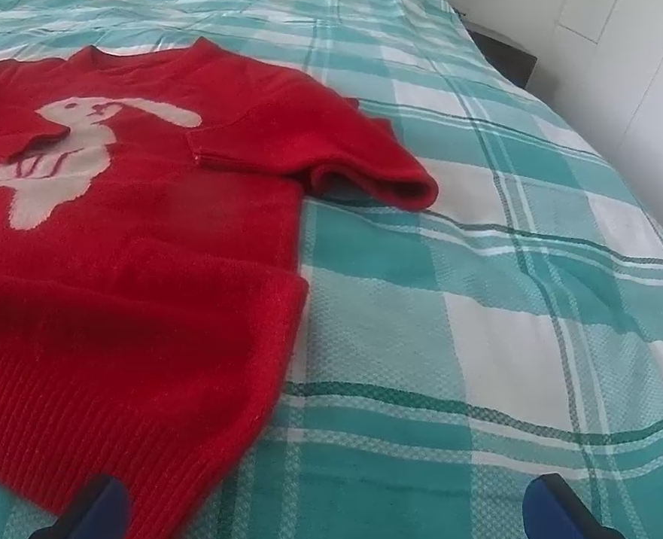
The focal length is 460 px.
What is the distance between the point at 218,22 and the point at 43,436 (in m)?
0.63

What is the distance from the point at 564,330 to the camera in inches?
9.68

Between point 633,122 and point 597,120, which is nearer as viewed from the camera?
point 633,122

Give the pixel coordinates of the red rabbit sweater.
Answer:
(78, 278)

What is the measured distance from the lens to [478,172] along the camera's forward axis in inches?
14.41

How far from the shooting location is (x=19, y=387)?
13.7cm

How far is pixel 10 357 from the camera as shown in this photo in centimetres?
14.1

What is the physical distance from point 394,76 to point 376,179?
0.27m

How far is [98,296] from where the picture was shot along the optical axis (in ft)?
0.53

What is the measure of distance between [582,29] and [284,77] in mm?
1747

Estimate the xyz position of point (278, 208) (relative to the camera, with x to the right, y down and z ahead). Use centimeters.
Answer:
(-2.9, -3.4, 25.7)

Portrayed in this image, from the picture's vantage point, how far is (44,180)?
9.20 inches

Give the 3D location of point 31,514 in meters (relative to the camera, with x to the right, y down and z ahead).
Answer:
(-0.103, 0.079, 0.117)

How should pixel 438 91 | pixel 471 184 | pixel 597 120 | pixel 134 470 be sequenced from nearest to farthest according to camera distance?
pixel 134 470 < pixel 471 184 < pixel 438 91 < pixel 597 120

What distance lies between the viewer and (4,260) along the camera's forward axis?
17.9 cm

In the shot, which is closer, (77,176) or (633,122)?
(77,176)

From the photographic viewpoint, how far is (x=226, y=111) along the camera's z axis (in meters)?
0.35

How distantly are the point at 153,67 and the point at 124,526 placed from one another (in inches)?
16.54
